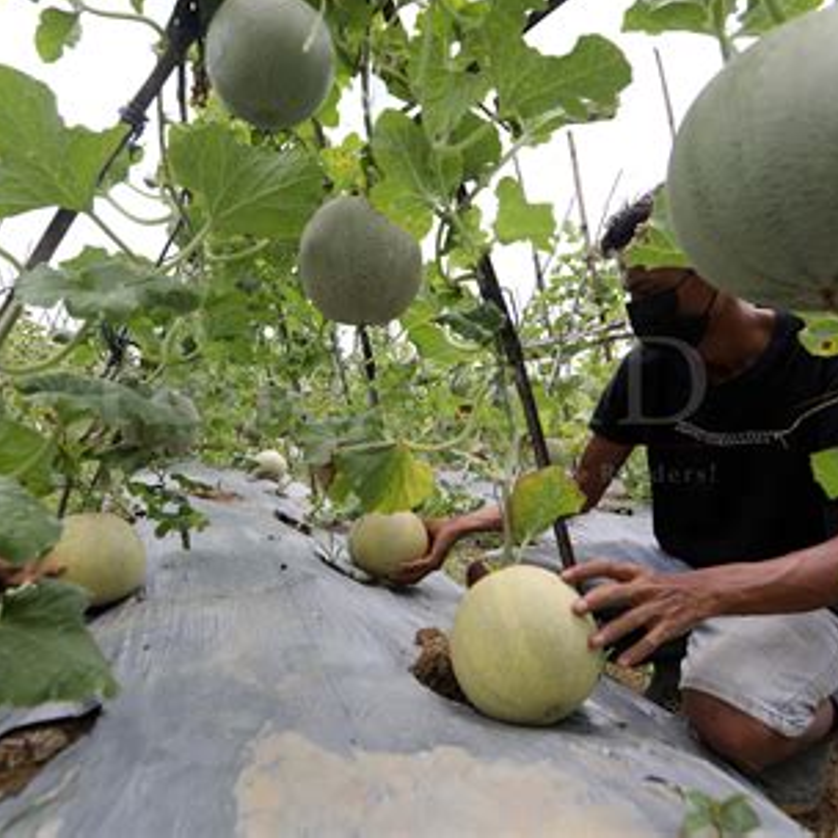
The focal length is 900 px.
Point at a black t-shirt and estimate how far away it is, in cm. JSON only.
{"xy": [742, 450], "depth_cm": 137.7}
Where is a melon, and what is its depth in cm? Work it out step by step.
Pixel: (525, 646)
Opposite edges: (494, 571), (552, 720)
Size in pixels = sqrt((552 - 494)^2 + (720 - 571)^2) = 160 px
True size ≈ 15.7 cm
Distance = focal length * true size / size in pixels = 900 * 15.7 / 160 = 88.3 cm
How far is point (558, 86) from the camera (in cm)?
87.0
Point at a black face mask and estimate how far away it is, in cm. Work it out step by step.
Pixel: (668, 318)
Opposite edges: (627, 310), (709, 323)
Size in pixels = sqrt((709 - 627)^2 + (323 - 310)^2) = 83 px
True size ≈ 12.2 cm
Distance = focal length * true size / size in pixels = 900 * 12.2 / 83 = 132.3 cm
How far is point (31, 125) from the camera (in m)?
0.728
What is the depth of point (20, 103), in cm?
72.5
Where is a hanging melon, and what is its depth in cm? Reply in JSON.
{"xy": [268, 56], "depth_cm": 82.6}
